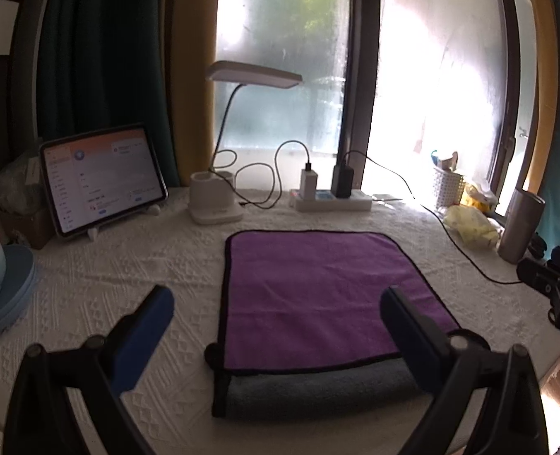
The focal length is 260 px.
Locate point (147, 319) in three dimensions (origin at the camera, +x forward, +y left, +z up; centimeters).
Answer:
(8.1, 4.9, -3.5)

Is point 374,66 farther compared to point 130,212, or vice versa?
point 374,66

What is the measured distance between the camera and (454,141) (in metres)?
0.759

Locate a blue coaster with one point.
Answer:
(16,280)

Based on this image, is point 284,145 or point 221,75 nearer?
point 221,75

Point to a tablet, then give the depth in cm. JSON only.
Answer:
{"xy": [103, 179], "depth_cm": 38.0}

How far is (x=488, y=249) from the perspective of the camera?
1.380ft

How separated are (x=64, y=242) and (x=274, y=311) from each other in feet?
1.257

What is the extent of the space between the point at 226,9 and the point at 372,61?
426mm

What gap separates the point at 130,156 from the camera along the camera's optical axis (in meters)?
0.429

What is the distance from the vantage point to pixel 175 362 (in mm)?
205

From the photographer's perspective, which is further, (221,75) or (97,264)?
(97,264)

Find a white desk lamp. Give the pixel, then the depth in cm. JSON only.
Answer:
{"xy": [215, 203], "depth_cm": 48.7}

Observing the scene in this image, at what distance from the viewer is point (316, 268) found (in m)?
0.357

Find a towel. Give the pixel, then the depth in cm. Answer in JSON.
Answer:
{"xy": [318, 282], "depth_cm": 33.2}

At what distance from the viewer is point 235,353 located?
22.3cm

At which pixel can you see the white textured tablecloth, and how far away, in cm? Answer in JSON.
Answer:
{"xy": [111, 282], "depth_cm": 27.9}

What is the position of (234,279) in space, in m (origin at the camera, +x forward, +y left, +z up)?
(0.322, 0.058, -0.068)

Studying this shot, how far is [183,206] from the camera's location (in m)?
0.507

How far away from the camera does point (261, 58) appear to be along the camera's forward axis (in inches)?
22.42

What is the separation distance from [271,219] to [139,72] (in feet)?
1.360

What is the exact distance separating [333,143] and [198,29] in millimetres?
503

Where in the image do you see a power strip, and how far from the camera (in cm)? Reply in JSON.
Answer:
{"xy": [330, 201], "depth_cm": 54.6}
